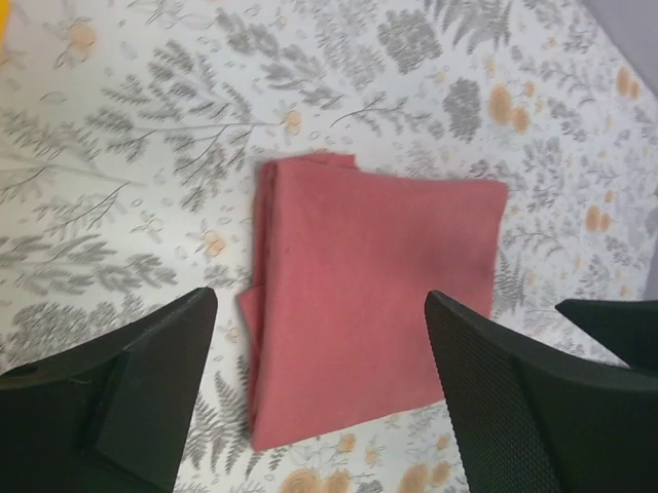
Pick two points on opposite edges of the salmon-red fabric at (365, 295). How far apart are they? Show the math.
Actual span: about 21.2 cm
Endpoints: (346, 427), (383, 175)
Apparent span = sqrt((383 - 346)^2 + (427 - 175)^2) = 255 px
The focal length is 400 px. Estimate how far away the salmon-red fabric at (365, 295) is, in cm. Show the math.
Distance from the camera = focal length * actual span / apparent span = 400 * 21.2 / 255 = 33.3 cm
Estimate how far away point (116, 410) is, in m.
0.082
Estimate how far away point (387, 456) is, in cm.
39.3
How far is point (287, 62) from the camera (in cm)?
29.2
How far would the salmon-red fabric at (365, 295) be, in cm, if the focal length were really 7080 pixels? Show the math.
Distance from the camera = focal length * actual span / apparent span = 7080 * 21.2 / 255 = 588.6 cm
